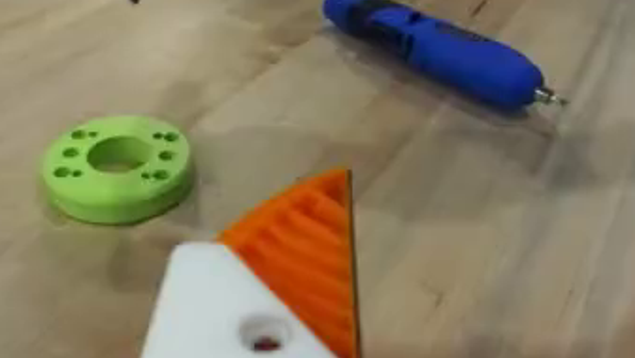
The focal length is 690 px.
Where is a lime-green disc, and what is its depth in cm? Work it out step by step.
Position in the image: (119, 161)
Edge pixels: (42, 169), (191, 169)
Apparent size = 191 - 42 = 149 px
True size ~ 8.7 cm
Distance from the camera = focal length * true size / apparent size = 690 * 8.7 / 149 = 40.3 cm
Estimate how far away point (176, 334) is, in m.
0.14
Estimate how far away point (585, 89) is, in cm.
57.4
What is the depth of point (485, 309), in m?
0.38
